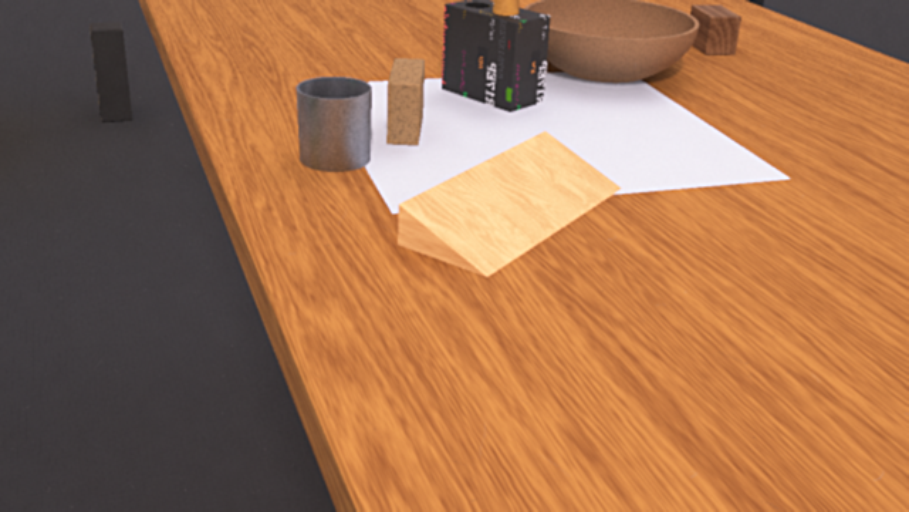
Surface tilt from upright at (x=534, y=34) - 0°
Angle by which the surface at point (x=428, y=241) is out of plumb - 1°
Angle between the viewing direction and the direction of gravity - 63°
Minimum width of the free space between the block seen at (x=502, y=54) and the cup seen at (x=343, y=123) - 14.0 centimetres
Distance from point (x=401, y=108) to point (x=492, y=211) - 14.6 centimetres
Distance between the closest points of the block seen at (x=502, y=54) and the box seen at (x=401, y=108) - 5.9 centimetres
